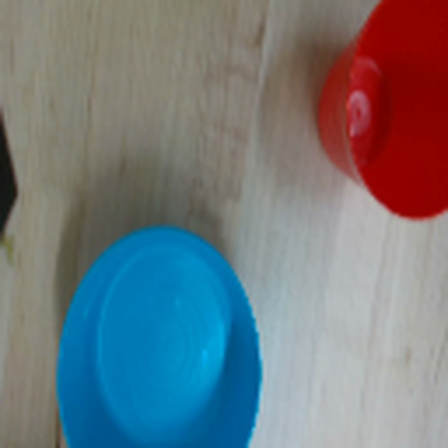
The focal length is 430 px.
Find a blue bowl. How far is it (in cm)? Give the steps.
Location: (162, 344)
Edge pixels: (61, 337), (257, 337)
Apparent span = 257 - 61 = 196 px
Real span ≈ 12.0 cm
Distance from the camera = focal length × real span / apparent span = 430 × 12.0 / 196 = 26.3 cm
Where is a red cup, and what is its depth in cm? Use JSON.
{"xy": [393, 127], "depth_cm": 28.3}
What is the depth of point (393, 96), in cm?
28.5
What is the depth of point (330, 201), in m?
0.29
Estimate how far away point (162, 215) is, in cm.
28.6
